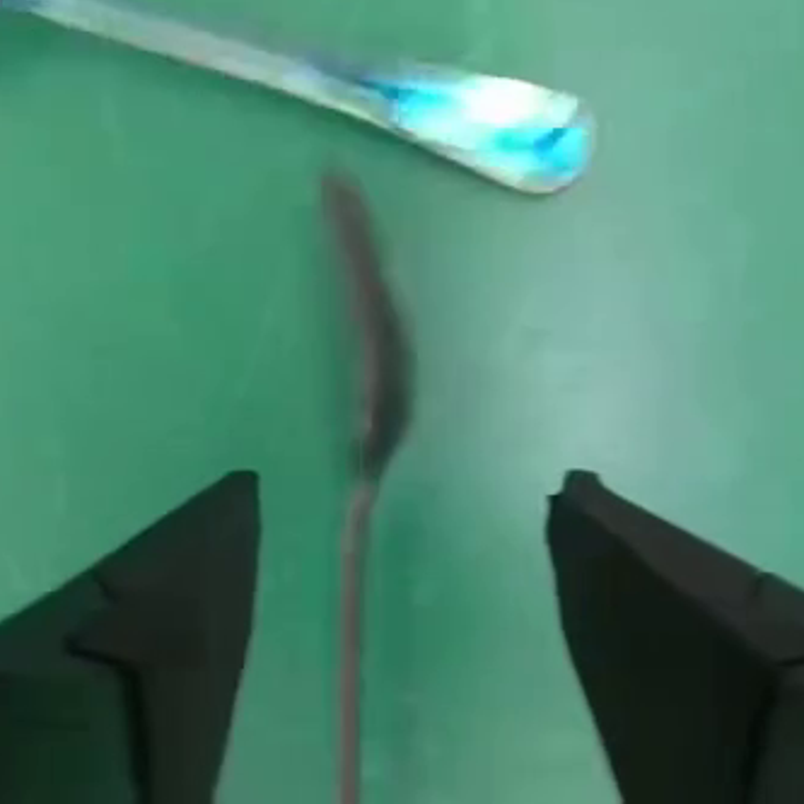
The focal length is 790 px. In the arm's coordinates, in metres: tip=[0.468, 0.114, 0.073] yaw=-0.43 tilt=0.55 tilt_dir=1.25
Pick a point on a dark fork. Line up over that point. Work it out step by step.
Dark fork: pixel (363, 428)
Spot straight below the gripper: (399, 511)
Error right in the image ≈ -0.009 m
Error up in the image ≈ 0.019 m
Image right, in the arm's axes = (cos(yaw), sin(yaw)) = (cos(-0.43), sin(-0.43)) = (0.909, -0.417)
Image up, in the arm's axes = (-sin(yaw), cos(yaw)) = (0.417, 0.909)
Move = error right * image right + error up * image up = -0.009 * (0.909, -0.417) + 0.019 * (0.417, 0.909) = (0.000, 0.021) m
New position = tip + move = (0.468, 0.114) + (0.000, 0.021) = (0.468, 0.135) m
Length of the move = sqrt(0.000^2 + 0.021^2) = 0.021 m
Lined up before the move (within 0.02 m)? 0.021 >= 0.02, so no
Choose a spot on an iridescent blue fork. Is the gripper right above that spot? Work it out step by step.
Iridescent blue fork: pixel (252, 61)
Spot straight below the gripper: (399, 511)
Error right in the image ≈ -0.035 m
Error up in the image ≈ 0.107 m
Image right, in the arm's axes = (cos(yaw), sin(yaw)) = (cos(-0.43), sin(-0.43)) = (0.909, -0.417)
Image up, in the arm's axes = (-sin(yaw), cos(yaw)) = (0.417, 0.909)
Move = error right * image right + error up * image up = -0.035 * (0.909, -0.417) + 0.107 * (0.417, 0.909) = (0.013, 0.112) m
New position = tip + move = (0.468, 0.114) + (0.013, 0.112) = (0.481, 0.226) m
Length of the move = sqrt(0.013^2 + 0.112^2) = 0.113 m
Lined up (within 0.02 m)? 0.113 >= 0.02, so no
